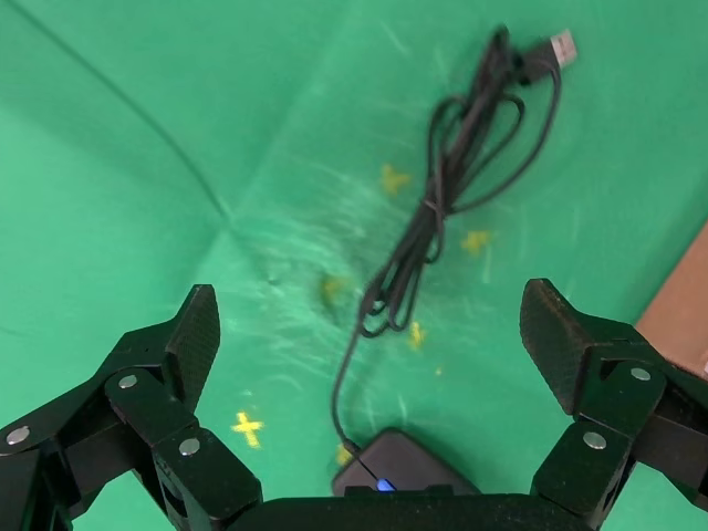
Tell me how far into the scene point x=443, y=449 sits, measured from the camera.
[A] 0.79m
[B] 0.28m
[C] 0.47m
Answer: [B] 0.28m
Quick check: how far is point x=250, y=298 from point x=395, y=156?
[A] 0.05m
[B] 0.09m
Answer: [B] 0.09m
Checking: how far is point x=686, y=157 from my camera right now?
[A] 0.10m
[B] 0.16m
[C] 0.26m
Answer: [C] 0.26m
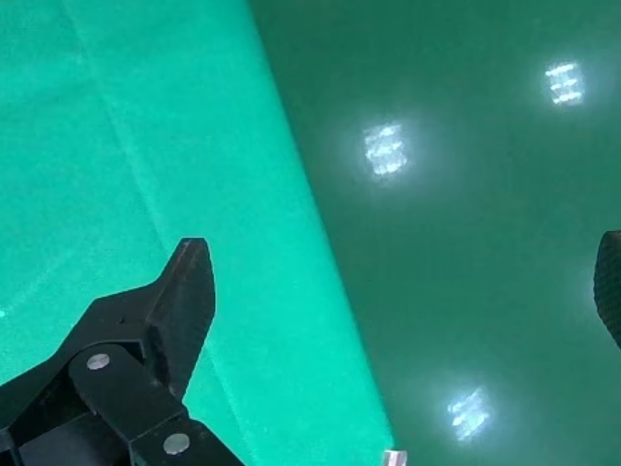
Tell me how far into the scene point x=214, y=115 sits, measured from the camera.
[A] 0.38m
[B] 0.18m
Answer: [A] 0.38m
Quick check: how far is point x=479, y=231 from point x=276, y=435?
[A] 0.55m
[B] 0.35m
[C] 0.22m
Answer: [C] 0.22m
Checking: how far is point x=157, y=205 from my camera right now?
[A] 0.73m
[B] 2.95m
[C] 1.47m
[D] 0.36m
Answer: [D] 0.36m
